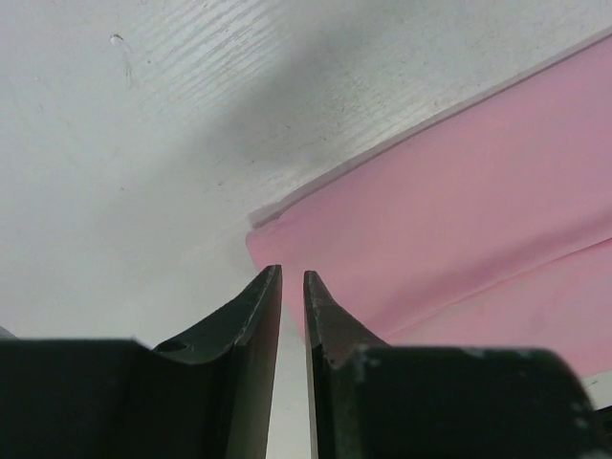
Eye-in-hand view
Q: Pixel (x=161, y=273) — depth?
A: approx. 227 mm
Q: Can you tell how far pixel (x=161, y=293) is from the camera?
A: approx. 234 mm
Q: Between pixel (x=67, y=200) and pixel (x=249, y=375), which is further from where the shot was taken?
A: pixel (x=67, y=200)
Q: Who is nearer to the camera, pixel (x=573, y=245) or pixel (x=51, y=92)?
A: pixel (x=51, y=92)
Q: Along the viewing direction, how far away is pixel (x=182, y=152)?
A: approx. 189 mm
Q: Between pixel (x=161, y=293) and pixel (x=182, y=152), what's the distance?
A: approx. 94 mm
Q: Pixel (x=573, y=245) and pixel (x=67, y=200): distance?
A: approx. 288 mm
